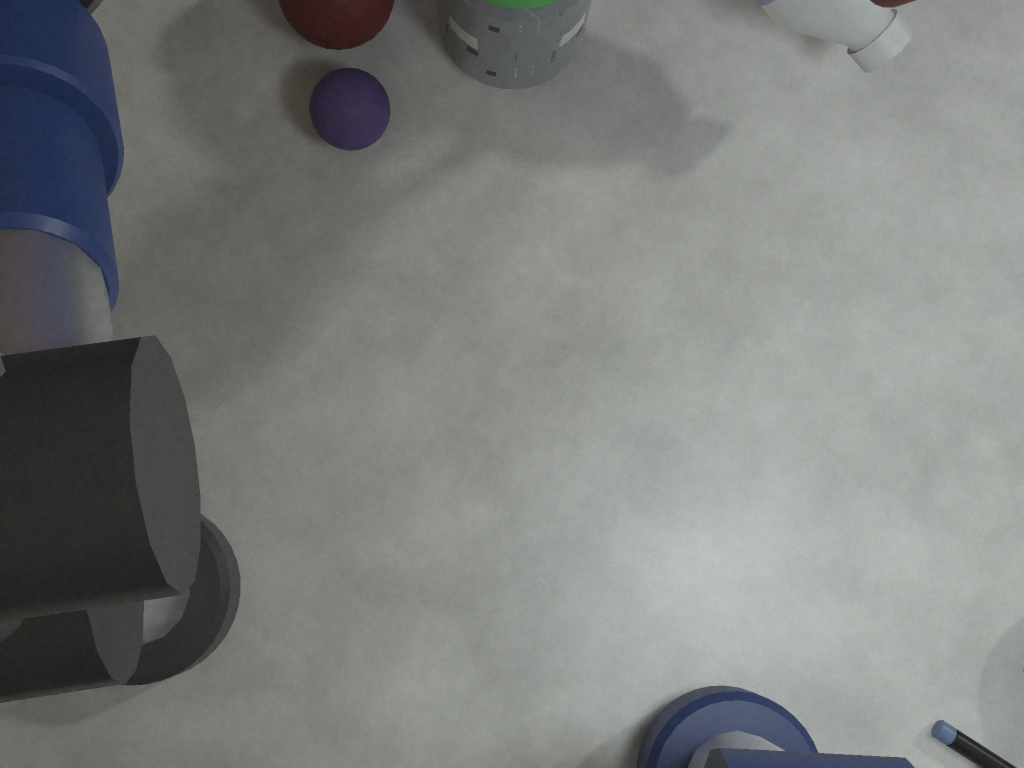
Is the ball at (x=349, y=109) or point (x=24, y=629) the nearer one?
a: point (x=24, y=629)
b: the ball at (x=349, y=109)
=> a
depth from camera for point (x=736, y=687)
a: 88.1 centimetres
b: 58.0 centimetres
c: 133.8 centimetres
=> b
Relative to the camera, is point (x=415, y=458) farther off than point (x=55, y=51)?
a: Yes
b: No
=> a
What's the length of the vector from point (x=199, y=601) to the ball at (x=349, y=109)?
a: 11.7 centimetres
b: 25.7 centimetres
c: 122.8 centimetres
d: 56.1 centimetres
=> b
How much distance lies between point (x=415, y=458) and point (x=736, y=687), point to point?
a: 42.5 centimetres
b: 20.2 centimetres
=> b
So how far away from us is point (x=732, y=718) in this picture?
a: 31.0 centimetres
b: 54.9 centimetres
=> b
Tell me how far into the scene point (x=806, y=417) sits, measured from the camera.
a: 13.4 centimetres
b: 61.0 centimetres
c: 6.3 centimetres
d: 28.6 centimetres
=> b
